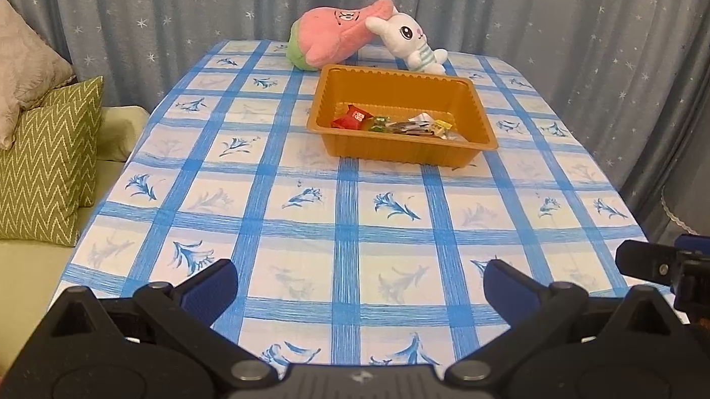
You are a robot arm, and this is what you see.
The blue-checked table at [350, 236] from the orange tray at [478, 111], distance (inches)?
11.7 in
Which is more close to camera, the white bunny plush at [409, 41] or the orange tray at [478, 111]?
the orange tray
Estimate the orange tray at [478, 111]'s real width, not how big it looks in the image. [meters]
0.270 m
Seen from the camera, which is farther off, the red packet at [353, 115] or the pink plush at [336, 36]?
the pink plush
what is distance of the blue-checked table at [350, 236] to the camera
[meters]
0.441 m
